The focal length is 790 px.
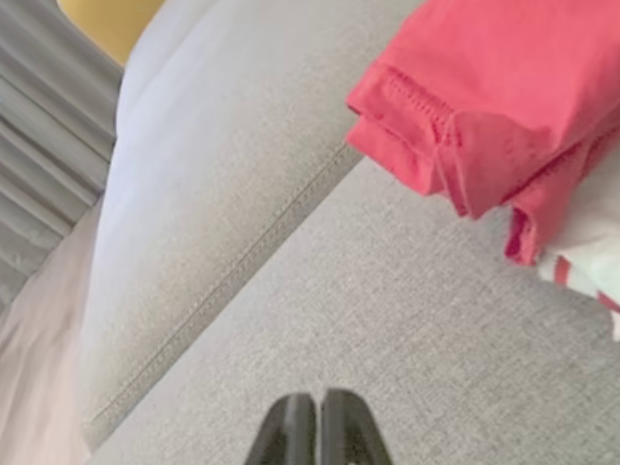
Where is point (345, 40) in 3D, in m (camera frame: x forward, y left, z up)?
(0.664, -0.028, 0.152)

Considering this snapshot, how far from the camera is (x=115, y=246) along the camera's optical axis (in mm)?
834

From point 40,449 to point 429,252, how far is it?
1.846m

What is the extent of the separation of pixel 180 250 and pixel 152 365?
10.0 centimetres

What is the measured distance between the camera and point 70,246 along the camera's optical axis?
3.505 m

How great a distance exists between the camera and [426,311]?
0.260m

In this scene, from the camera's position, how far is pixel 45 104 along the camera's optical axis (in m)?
3.621

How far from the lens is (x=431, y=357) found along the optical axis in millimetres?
241

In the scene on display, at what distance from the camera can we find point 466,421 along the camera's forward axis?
0.689 ft

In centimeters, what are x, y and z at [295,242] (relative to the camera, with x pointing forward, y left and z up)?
(42.7, 0.8, -0.6)

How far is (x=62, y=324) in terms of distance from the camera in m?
2.631

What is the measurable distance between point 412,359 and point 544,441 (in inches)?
2.61

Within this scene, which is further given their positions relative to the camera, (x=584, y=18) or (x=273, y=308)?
(x=273, y=308)

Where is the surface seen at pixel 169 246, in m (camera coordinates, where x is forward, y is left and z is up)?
(0.681, 0.120, -0.012)

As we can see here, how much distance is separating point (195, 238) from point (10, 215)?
3359 mm

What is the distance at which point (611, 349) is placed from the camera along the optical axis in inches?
7.55

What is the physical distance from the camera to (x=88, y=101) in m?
3.644

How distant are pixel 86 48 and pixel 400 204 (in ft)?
11.418

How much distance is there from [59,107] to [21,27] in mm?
355
